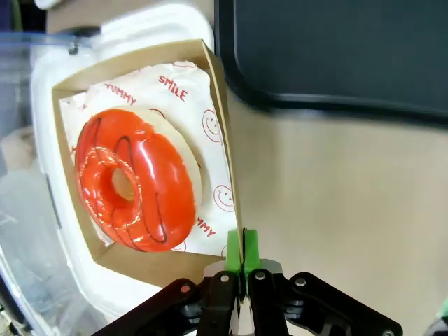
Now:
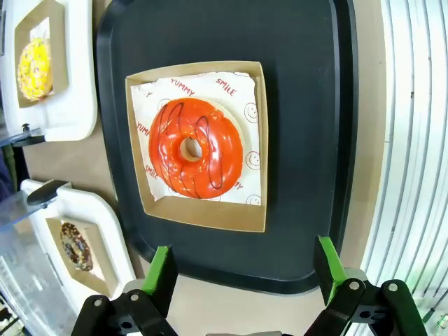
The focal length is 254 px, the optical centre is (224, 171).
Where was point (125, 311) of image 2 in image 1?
on the gripper
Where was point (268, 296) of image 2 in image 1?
[428, 141]
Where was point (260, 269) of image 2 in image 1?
[419, 93]
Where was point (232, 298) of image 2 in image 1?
[380, 156]
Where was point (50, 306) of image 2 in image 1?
[39, 256]
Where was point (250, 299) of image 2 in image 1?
[404, 152]
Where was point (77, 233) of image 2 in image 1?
hidden
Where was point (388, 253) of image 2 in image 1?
out of view
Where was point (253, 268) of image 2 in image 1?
[411, 93]
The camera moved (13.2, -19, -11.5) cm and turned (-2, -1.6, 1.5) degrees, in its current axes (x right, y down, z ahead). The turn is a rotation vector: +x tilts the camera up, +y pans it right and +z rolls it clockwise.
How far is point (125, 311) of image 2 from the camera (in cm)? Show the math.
Match in image 1: it moves with the camera, so can't triangulate
Depth ~ 9.0 cm
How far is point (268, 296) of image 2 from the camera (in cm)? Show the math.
Match in image 1: (428, 141)
Lens distortion: too large to triangulate
Depth ~ 28.3 cm
